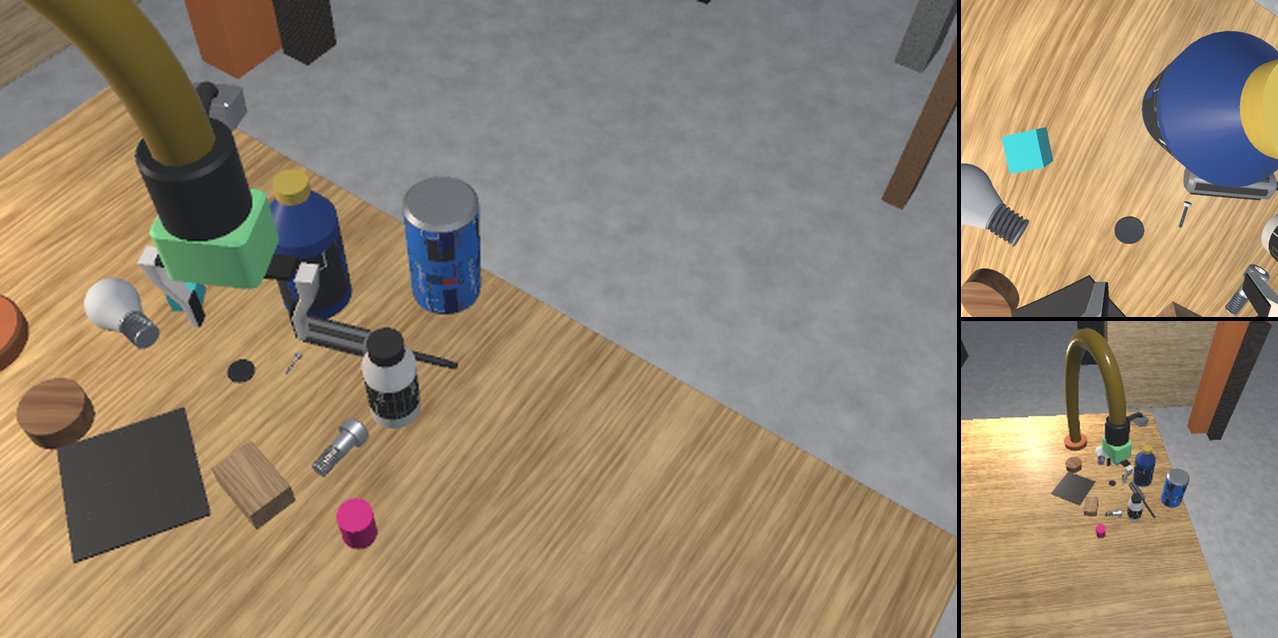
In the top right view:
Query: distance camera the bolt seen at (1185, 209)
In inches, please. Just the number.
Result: 8.5
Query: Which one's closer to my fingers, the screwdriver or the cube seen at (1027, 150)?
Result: screwdriver
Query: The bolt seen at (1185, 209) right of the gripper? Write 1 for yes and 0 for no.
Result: 1
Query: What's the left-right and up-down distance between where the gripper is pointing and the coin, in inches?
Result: 1.1 to the left; 0.2 up
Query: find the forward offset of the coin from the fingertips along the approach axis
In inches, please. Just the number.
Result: 3.0
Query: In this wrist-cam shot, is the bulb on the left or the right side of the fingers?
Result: left
